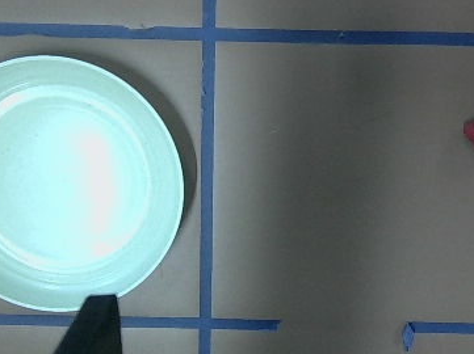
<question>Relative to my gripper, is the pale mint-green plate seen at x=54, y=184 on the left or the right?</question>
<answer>Left.</answer>
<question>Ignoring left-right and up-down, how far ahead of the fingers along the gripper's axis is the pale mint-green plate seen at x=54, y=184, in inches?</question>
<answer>~12.5 inches.</answer>
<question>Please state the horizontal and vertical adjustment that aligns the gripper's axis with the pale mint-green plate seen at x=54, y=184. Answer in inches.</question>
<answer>Left 7.1 inches, down 1.8 inches.</answer>
